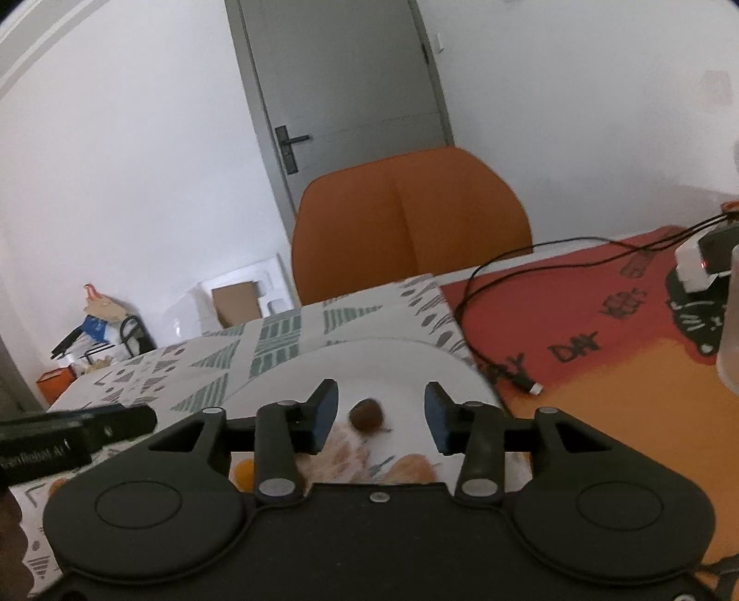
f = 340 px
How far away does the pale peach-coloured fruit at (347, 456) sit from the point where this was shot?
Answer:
The depth is 19.5 centimeters.
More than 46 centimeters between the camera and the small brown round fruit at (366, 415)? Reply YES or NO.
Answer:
NO
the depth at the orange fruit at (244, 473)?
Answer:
Its depth is about 19.5 centimeters.
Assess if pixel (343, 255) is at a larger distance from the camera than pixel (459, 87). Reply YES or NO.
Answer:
NO
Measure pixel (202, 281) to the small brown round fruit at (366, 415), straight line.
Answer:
Roughly 168.7 centimeters.
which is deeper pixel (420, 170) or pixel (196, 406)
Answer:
Probably pixel (420, 170).
